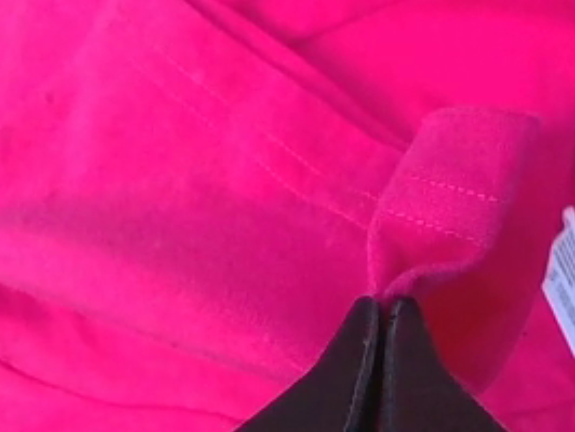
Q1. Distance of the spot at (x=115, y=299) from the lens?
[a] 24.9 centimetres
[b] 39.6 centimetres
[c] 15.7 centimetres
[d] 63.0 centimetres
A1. [a]

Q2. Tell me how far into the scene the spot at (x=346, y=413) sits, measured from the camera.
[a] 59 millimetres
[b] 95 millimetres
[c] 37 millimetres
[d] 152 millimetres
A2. [b]

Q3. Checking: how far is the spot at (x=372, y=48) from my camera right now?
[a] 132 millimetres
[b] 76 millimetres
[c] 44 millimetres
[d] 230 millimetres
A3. [d]

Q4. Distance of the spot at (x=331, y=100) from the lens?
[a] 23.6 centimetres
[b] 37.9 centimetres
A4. [a]

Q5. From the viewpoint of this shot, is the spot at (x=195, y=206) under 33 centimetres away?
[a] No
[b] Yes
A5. [b]

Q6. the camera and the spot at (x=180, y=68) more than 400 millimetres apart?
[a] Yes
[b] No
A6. [b]

